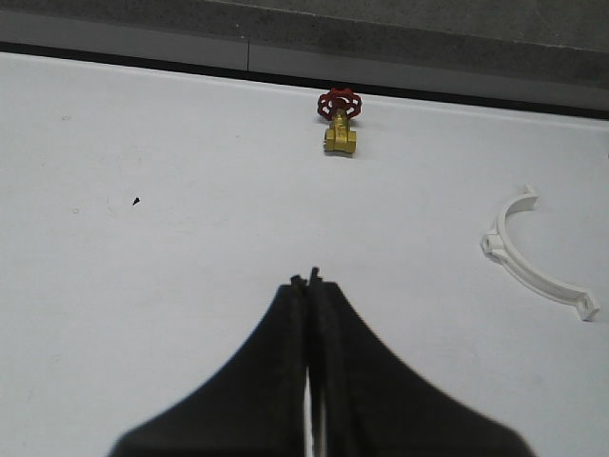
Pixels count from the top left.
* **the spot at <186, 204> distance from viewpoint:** 17.5 in
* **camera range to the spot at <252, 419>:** 2.5 in
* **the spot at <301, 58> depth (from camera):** 23.0 in
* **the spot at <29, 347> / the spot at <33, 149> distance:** 8.7 in
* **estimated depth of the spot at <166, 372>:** 13.0 in
